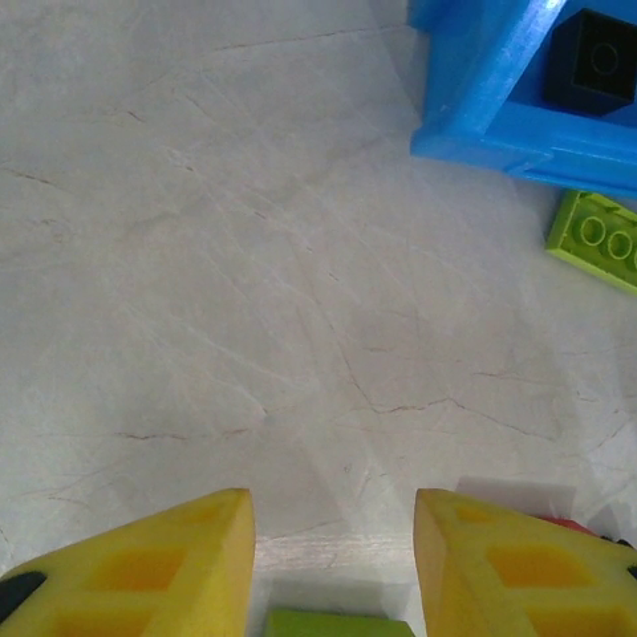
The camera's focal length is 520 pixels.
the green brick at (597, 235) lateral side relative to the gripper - Right
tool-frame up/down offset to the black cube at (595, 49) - 3.1 in up
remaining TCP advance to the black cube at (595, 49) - 6.7 in
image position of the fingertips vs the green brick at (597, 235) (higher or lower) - Lower
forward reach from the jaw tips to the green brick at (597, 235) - 6.3 in
